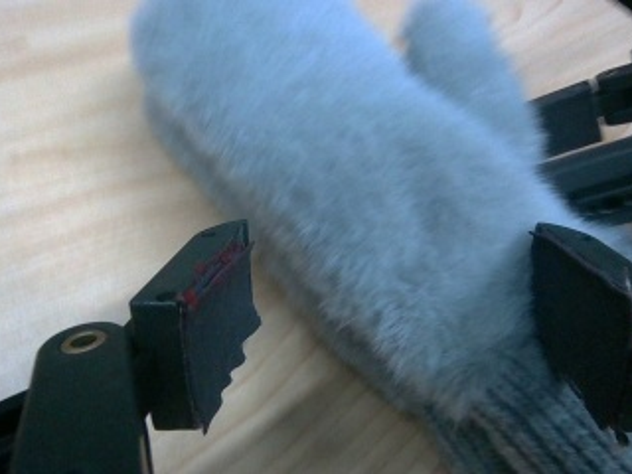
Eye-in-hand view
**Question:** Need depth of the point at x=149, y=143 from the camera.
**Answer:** 0.169 m

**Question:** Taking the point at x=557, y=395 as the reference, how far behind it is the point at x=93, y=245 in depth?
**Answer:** 0.066 m

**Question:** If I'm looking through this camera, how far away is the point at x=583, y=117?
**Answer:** 0.157 m

